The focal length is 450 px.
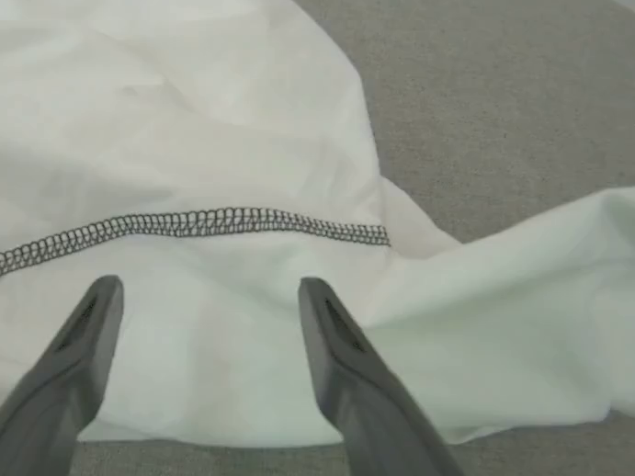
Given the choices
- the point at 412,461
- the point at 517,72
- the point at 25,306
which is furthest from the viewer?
the point at 517,72

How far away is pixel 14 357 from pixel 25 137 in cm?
7.7

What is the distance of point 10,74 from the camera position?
0.518 ft

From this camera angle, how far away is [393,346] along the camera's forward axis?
15.9 cm

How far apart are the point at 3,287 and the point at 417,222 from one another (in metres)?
0.162

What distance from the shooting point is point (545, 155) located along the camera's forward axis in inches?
10.41

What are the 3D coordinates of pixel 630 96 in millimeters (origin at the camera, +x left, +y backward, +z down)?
(-187, -323, -86)

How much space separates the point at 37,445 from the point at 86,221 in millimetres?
100

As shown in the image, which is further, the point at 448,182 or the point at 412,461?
the point at 448,182

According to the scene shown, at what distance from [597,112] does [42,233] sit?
1.009 feet

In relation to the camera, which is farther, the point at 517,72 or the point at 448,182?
the point at 517,72

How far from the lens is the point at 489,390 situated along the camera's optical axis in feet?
0.527

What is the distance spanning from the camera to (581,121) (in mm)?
292

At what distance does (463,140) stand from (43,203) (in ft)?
0.679

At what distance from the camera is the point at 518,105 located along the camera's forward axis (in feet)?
0.958

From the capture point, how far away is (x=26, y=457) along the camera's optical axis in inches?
2.30

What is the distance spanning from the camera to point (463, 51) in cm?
32.0

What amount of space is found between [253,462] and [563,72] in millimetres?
309

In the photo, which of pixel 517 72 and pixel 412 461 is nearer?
pixel 412 461

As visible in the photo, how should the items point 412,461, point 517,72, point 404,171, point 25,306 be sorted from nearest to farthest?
point 412,461, point 25,306, point 404,171, point 517,72

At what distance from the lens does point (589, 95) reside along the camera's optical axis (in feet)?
1.033

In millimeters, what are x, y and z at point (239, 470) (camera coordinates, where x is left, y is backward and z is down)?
(23, -135, 72)

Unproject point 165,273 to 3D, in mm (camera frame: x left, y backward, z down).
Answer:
(50, -147, 12)
